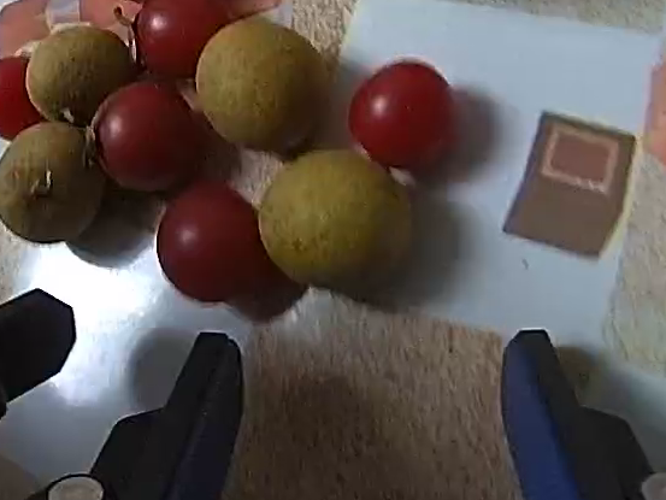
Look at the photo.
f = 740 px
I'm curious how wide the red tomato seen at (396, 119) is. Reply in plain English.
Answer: Looks like 19 millimetres.
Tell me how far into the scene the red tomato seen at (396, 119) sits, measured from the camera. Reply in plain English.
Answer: It's 131 millimetres away.
